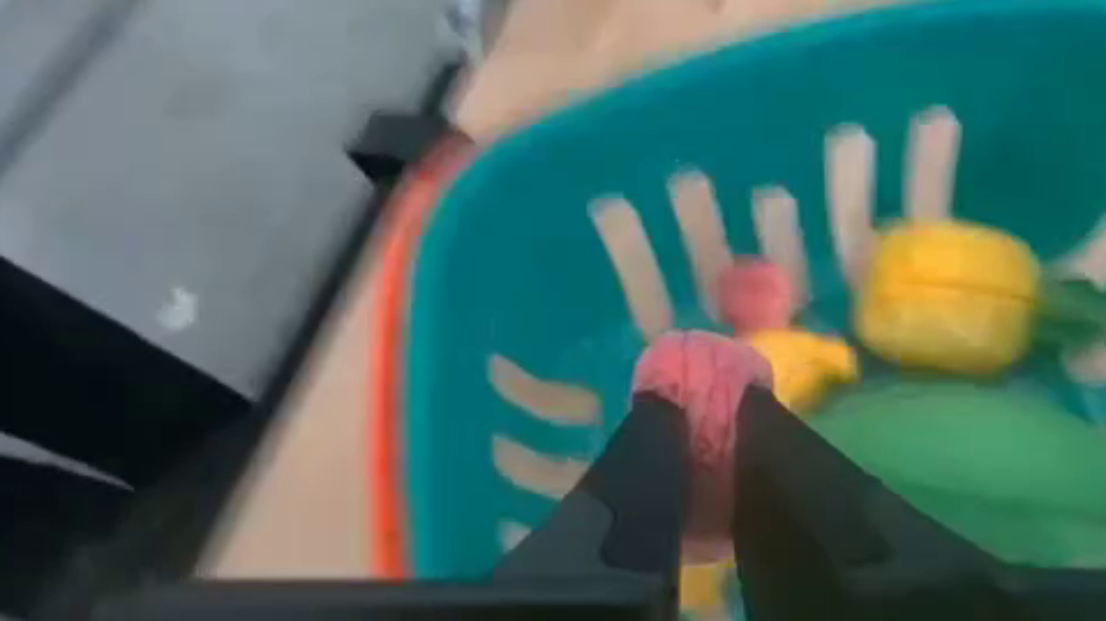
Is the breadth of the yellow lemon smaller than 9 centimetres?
Yes
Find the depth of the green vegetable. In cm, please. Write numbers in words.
Twenty centimetres
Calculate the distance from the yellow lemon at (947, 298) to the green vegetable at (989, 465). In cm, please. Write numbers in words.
Five centimetres
